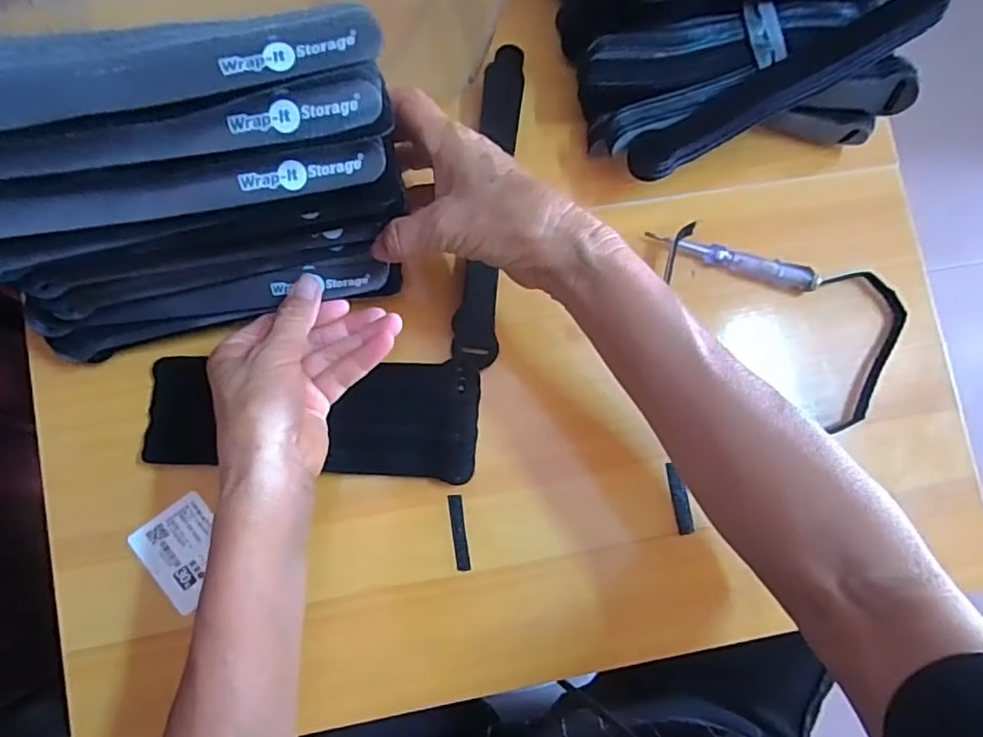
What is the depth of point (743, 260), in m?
0.378
